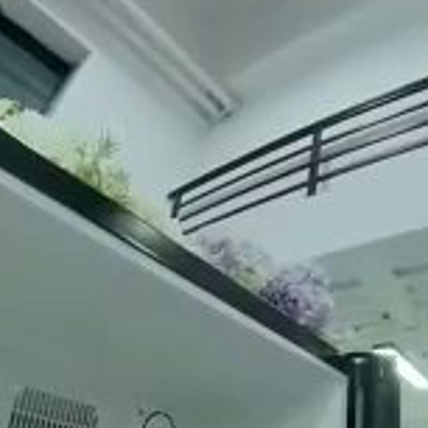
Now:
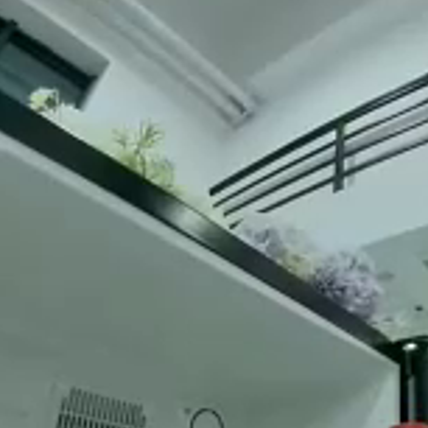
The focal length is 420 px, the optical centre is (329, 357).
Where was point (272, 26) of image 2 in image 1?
[257, 27]
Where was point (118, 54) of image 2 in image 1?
[100, 45]
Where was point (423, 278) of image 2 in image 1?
[392, 286]
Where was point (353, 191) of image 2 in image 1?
[326, 197]
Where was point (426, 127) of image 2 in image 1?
[402, 137]
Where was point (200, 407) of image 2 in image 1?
[153, 409]
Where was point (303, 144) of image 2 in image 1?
[279, 146]
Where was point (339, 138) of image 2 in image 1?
[316, 143]
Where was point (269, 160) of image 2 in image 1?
[244, 161]
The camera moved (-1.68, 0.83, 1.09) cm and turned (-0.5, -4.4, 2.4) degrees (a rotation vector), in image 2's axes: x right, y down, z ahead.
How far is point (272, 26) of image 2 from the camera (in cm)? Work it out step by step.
In image 1: (257, 27)
Lens distortion: too large to triangulate
Estimated depth ≈ 347.7 cm
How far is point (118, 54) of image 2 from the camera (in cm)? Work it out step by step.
In image 1: (100, 45)
Lens distortion: too large to triangulate
Estimated depth ≈ 321.1 cm
